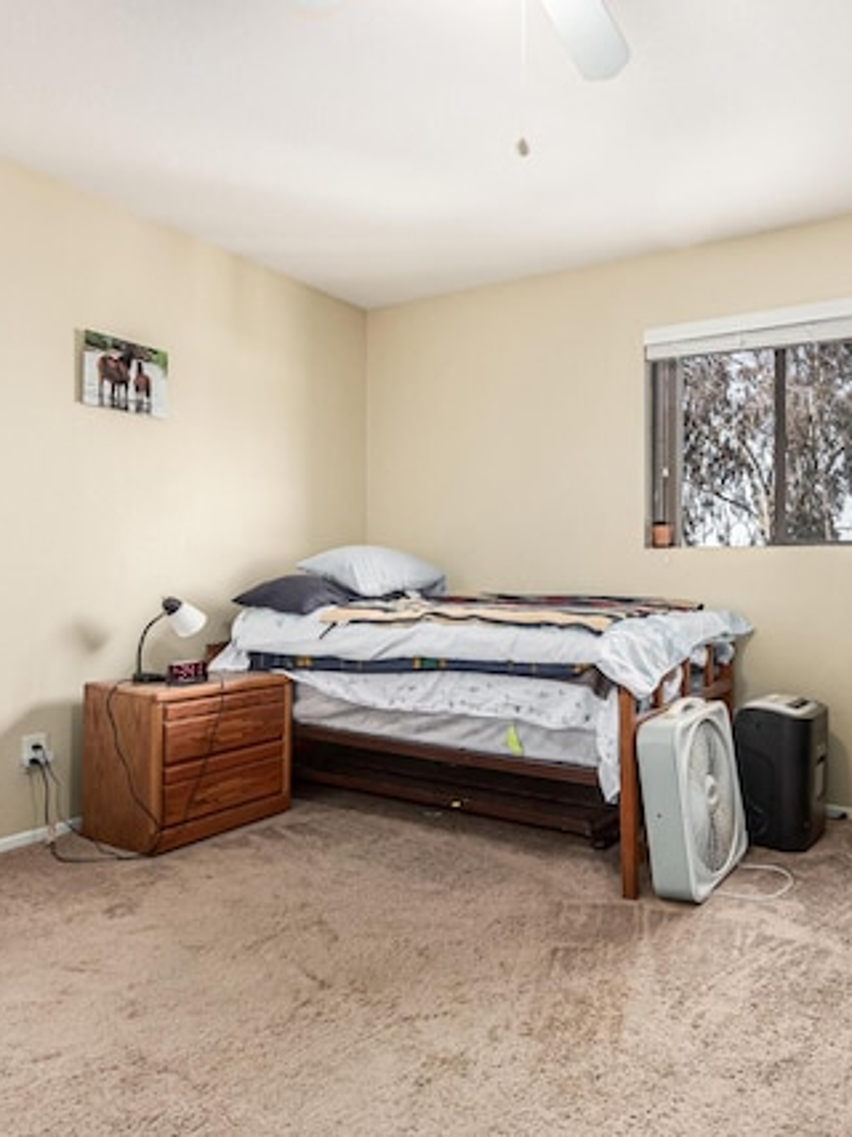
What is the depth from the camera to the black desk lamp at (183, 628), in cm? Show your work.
Edge pixels: (190, 602), (138, 682)
Physical size parallel to the image plane ≈ 37.8 cm
Apparent size = sqrt((190 - 138)^2 + (682 - 602)^2) = 95 px
Focal length ≈ 820 px
Distance from the camera = focal length * physical size / apparent size = 820 * 37.8 / 95 = 326.3 cm
